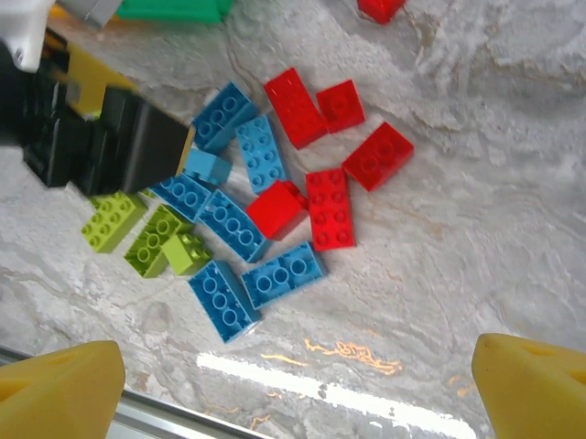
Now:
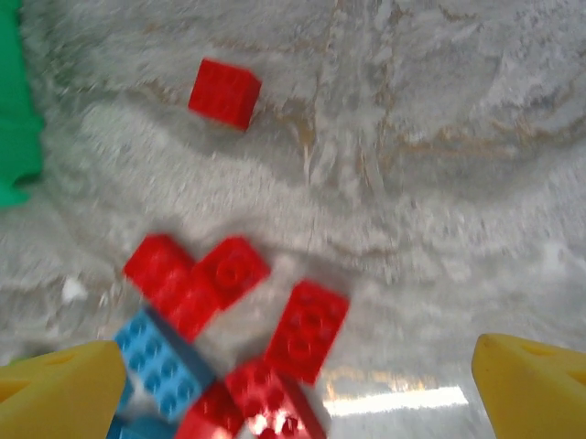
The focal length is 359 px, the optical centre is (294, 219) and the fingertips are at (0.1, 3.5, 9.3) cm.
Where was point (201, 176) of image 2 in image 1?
[341, 47]
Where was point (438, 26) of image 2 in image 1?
out of view
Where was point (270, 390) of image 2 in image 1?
[335, 190]
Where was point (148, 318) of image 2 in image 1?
[267, 121]
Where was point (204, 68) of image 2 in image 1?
out of view
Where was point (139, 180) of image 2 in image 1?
[295, 38]
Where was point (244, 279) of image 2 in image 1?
[347, 115]
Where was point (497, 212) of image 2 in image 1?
[540, 125]
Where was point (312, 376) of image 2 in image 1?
[370, 187]
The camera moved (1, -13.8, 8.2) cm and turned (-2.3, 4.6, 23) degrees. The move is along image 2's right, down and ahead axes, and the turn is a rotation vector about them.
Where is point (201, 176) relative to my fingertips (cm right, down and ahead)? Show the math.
Same point in image 1: (341, 47)
Lens distortion: small
Without the rotation = (341, 47) rotated by (2.3, -4.6, -23) degrees = (238, 30)
Disparity in y = 30 - 176 = -146 px
Pixels from centre = 30 - 219 = -189 px
Depth = (focal length * move down - pixels from centre * move ahead) / disparity = (359 * (-13.8) - (-189) * 8.2) / (-146) = (-4954.2 - (-1549.8)) / (-146) = -3404.4 / (-146) = 23.3 cm
Right of the camera = (x - centre x) * depth / focal length = (201 - 294) * 23.3 / 359 = -6.0 cm
Down from the camera = (y - centre y) * depth / focal length = (176 - 219) * 23.3 / 359 = -2.8 cm
Offset = (right, down, depth) - fingertips = (-6.0, -2.8, 23.3) - (0.1, 3.5, 9.3) = (-6.1, -6.3, 14.0) cm
Would the fingertips close on that exact spot? no
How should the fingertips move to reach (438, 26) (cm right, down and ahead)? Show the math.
Same point in image 1: out of view, so can't triangulate
Depth by eye: about 19.1 cm
Right of the camera: about 7.8 cm
Down from the camera: about -10.4 cm
Offset = (right, down, depth) - fingertips = (7.8, -10.4, 19.1) - (0.1, 3.5, 9.3) = (7.7, -13.9, 9.8) cm
Would the fingertips close on that exact spot? no
